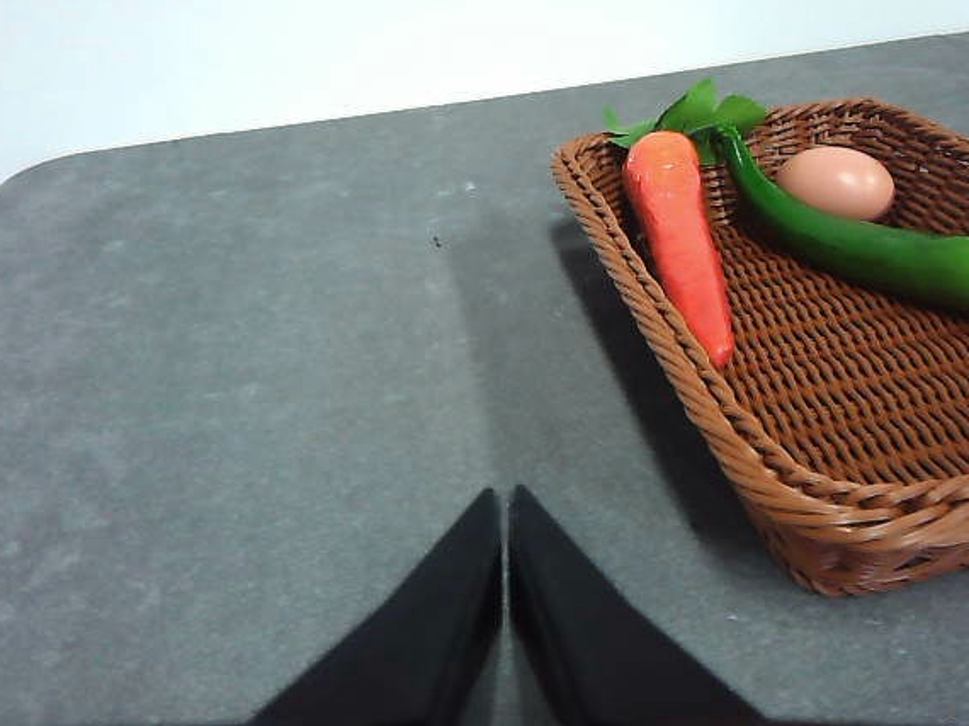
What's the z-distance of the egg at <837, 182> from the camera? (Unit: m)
0.394 m

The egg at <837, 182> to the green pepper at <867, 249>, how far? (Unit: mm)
56 mm

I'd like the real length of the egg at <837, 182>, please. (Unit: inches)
2.2 in

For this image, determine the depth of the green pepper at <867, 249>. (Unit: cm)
35.3 cm

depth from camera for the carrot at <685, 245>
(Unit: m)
0.349 m

